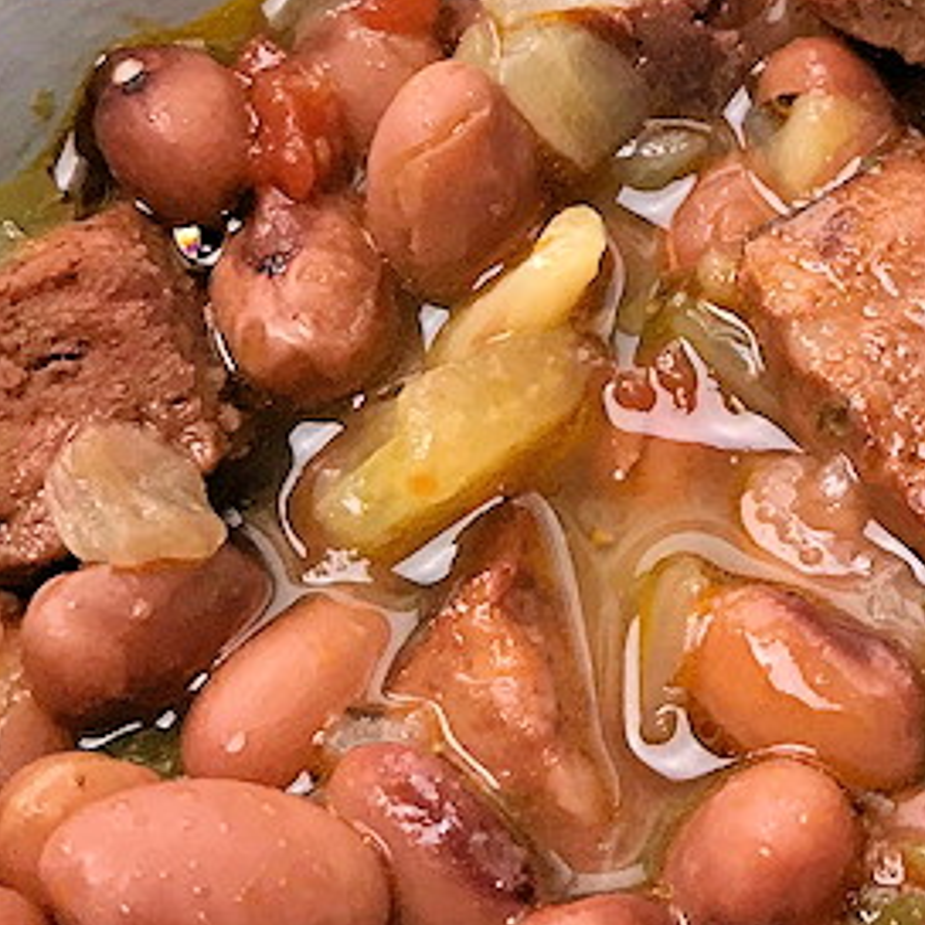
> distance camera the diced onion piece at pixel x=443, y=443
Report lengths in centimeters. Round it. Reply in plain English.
The depth of the diced onion piece at pixel x=443, y=443 is 22 cm.
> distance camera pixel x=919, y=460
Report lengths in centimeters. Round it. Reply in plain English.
The depth of pixel x=919, y=460 is 23 cm.
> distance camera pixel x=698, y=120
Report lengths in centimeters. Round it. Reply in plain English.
The depth of pixel x=698, y=120 is 24 cm.
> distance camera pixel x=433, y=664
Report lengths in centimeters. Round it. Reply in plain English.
The depth of pixel x=433, y=664 is 22 cm.
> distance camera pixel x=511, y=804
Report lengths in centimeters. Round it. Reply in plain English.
The depth of pixel x=511, y=804 is 22 cm.
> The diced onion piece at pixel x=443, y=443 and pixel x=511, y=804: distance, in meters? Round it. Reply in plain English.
In the real scene, the diced onion piece at pixel x=443, y=443 and pixel x=511, y=804 are separated by 0.02 m, point to point.
